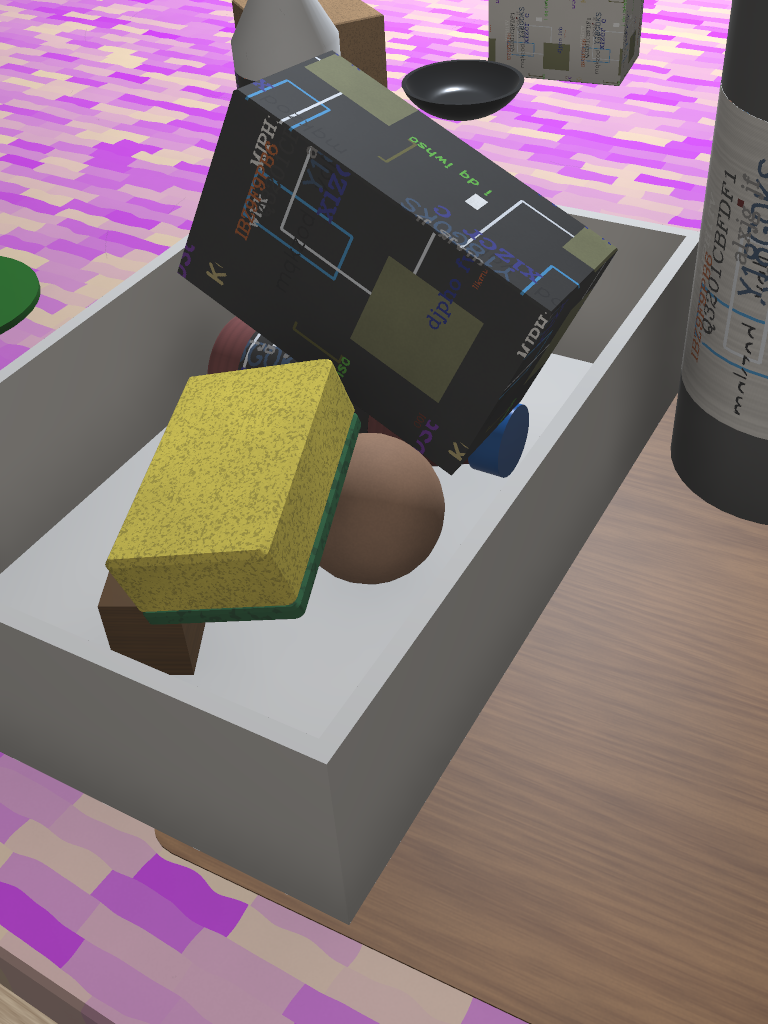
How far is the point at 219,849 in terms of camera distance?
34.1 centimetres

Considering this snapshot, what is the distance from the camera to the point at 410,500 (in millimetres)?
396

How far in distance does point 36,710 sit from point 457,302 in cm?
18.3

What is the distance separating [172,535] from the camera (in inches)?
13.83

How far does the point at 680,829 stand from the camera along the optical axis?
0.346 metres

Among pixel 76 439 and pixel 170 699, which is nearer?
pixel 170 699

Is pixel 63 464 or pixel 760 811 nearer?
pixel 760 811

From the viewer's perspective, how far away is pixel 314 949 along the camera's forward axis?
0.324m

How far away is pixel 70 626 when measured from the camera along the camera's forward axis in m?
0.421

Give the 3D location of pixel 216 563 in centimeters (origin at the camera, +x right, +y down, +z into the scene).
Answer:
(-5.0, 1.5, 34.0)

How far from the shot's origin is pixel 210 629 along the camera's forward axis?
1.364 ft

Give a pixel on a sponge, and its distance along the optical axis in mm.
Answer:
[239,497], 353 mm

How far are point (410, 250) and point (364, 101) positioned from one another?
0.067 meters

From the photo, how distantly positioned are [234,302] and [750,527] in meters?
0.215

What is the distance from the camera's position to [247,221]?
396 millimetres

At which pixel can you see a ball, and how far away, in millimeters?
[384, 513], 392 millimeters

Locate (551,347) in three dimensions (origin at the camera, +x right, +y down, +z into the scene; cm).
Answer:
(6.1, -6.0, 41.9)

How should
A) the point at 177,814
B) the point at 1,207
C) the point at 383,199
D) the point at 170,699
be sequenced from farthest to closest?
1. the point at 1,207
2. the point at 383,199
3. the point at 177,814
4. the point at 170,699

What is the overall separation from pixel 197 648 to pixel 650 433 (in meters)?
0.215
